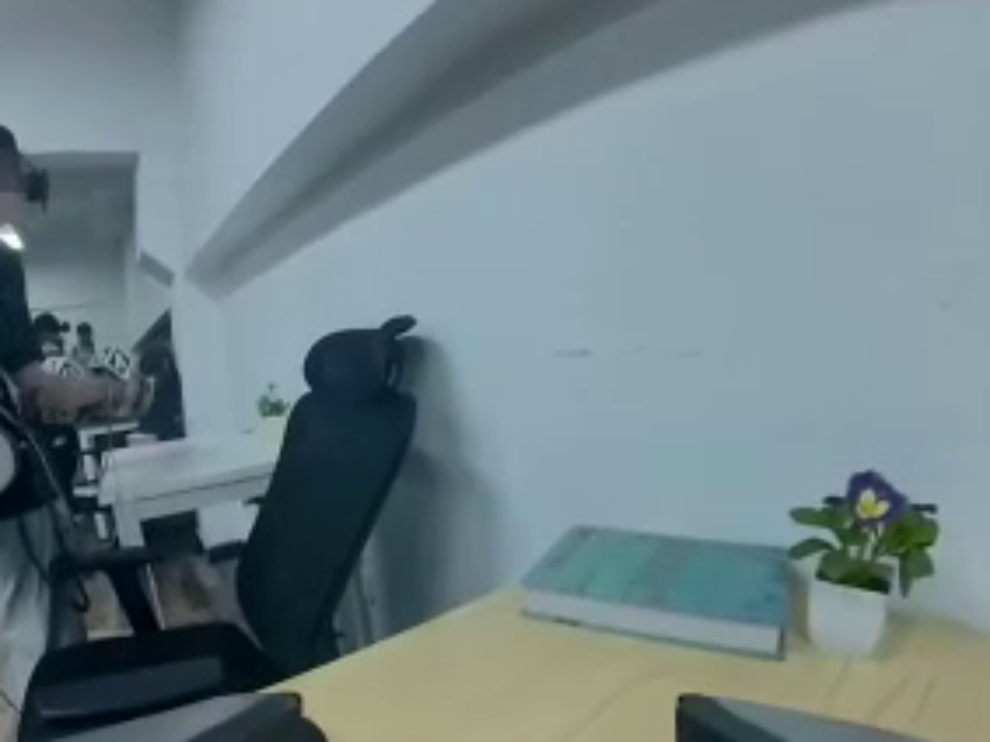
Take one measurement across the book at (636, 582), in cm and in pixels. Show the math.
Physical span ~ 24.7 cm
Edge pixels: (535, 568), (788, 604)
Span in pixels = sqrt((788 - 535)**2 + (604 - 568)**2) = 256 px
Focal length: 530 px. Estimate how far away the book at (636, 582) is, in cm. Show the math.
Distance = focal length * physical span / span in pixels = 530 * 24.7 / 256 = 51.1 cm
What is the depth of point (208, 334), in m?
2.461
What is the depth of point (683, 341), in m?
0.609
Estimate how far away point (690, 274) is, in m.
0.585
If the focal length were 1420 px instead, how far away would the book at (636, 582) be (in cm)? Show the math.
Distance = focal length * physical span / span in pixels = 1420 * 24.7 / 256 = 137.0 cm
